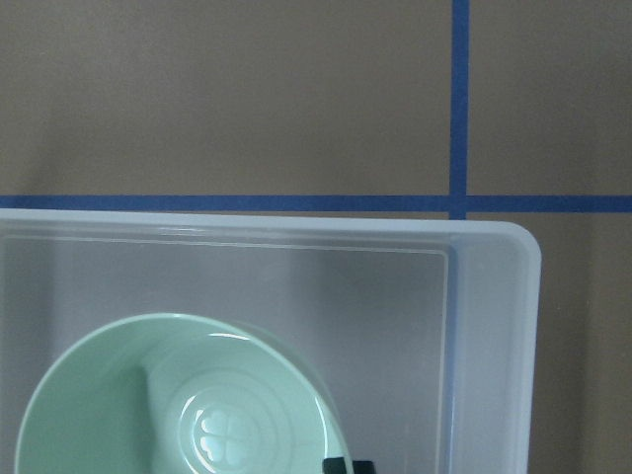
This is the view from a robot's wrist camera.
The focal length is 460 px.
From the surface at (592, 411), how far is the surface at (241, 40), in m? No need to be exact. about 0.31 metres
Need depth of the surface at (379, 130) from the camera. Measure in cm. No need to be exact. about 28 centimetres
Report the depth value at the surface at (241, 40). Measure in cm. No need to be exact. about 28 centimetres
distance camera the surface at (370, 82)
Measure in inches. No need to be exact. about 11 inches
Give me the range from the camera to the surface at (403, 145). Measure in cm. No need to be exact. about 28 centimetres
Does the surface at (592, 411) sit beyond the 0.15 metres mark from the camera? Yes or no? yes
